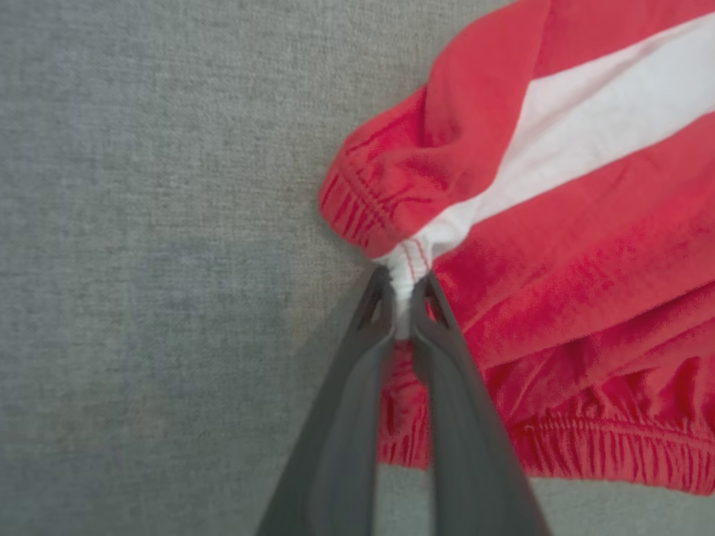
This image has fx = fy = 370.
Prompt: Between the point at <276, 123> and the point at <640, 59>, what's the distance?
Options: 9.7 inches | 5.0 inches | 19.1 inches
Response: 5.0 inches

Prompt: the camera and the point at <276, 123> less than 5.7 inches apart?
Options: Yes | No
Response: Yes

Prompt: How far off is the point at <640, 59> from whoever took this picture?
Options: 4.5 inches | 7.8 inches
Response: 4.5 inches

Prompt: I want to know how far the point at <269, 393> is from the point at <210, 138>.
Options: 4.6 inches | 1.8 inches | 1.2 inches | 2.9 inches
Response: 2.9 inches

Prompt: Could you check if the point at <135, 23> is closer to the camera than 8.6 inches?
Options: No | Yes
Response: Yes

